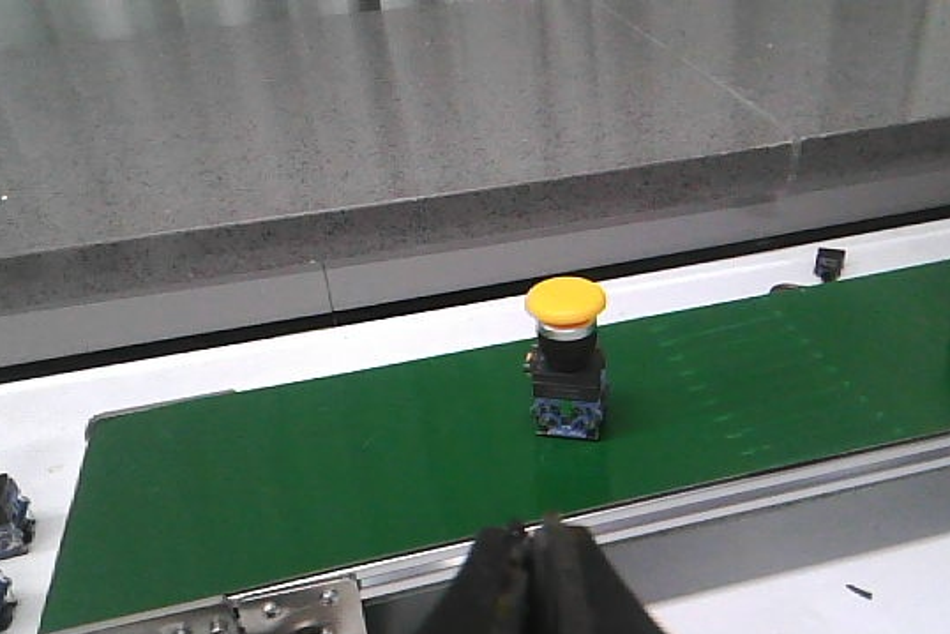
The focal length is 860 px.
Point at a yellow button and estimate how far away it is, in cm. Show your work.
Position in the image: (562, 301)
Endpoints: (527, 302), (604, 302)
Span in pixels = 604 − 527 = 77 px
Real span ≈ 3.6 cm
Distance = focal length × real span / span in pixels = 860 × 3.6 / 77 = 40.2 cm
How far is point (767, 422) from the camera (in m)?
0.430
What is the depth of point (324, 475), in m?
0.421
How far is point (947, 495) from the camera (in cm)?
48.2
